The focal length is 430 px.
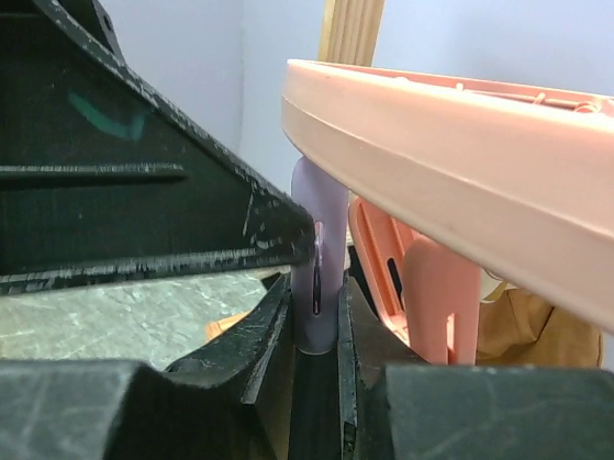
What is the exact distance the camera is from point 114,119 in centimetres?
10.0

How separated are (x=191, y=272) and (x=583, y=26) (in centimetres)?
39.6

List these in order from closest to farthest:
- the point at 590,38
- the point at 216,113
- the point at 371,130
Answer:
the point at 371,130 → the point at 590,38 → the point at 216,113

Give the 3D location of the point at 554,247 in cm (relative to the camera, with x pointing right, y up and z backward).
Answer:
(3.7, -0.3, -6.2)

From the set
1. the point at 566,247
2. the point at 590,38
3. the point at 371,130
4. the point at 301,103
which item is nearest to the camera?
the point at 566,247

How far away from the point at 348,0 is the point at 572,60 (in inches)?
7.94

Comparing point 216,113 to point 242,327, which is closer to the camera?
point 242,327

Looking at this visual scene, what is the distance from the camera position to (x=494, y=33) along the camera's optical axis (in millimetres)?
401

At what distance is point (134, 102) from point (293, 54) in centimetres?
56.8

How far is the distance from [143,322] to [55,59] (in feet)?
1.687

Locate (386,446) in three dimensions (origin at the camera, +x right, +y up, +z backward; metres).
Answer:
(0.006, -0.017, -0.033)

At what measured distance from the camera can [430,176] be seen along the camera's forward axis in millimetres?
77

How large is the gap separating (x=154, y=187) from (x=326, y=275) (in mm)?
53

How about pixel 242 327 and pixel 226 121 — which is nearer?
pixel 242 327

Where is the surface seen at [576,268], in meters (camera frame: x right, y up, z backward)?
(0.039, -0.006, -0.060)

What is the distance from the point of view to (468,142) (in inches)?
2.64

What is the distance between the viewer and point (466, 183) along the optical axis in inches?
2.77

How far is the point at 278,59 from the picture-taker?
2.132 ft

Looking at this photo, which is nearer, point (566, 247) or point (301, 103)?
point (566, 247)

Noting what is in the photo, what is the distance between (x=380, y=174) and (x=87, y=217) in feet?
0.214

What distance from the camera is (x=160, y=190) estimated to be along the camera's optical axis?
0.333ft

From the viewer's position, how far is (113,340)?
53.7cm

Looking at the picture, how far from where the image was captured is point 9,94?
9.6 centimetres
